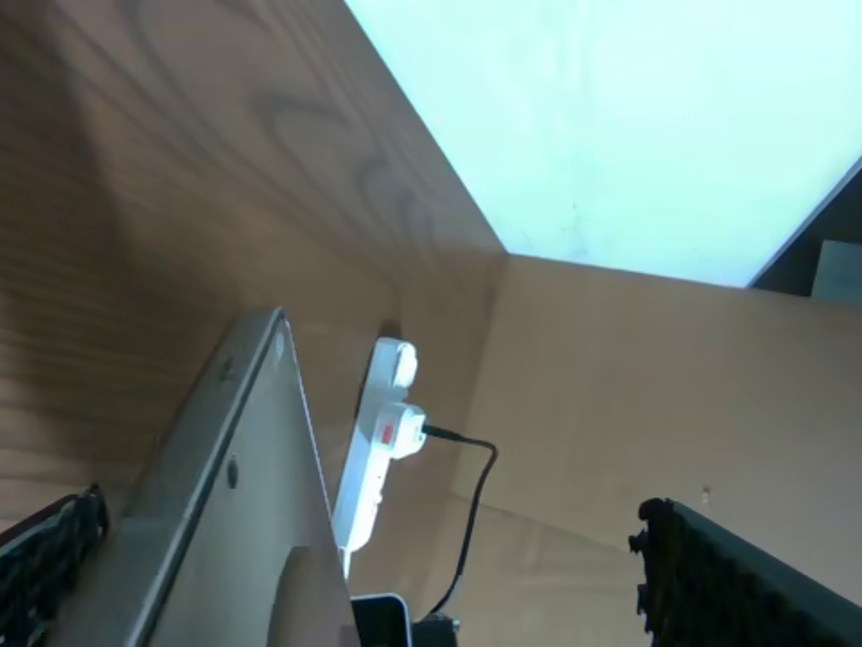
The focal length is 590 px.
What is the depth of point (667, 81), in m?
0.408
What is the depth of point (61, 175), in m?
0.240
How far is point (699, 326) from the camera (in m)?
0.857
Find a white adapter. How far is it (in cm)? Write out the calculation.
Position in the image: (388, 439)
Edges: (362, 546), (410, 343)
Span in pixels = sqrt((410 - 362)**2 + (546 - 343)**2) = 209 px
True span ~ 20.8 cm
Distance = focal length * true span / span in pixels = 590 * 20.8 / 209 = 58.7 cm
